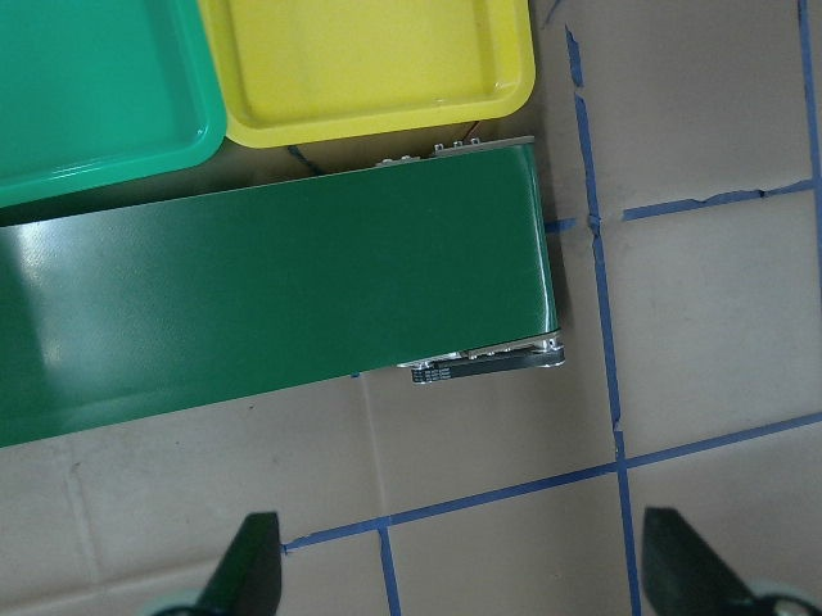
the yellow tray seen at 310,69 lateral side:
left
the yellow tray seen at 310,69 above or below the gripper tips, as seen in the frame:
above
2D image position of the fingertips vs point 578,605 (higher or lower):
higher
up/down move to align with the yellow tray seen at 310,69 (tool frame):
up 222 mm
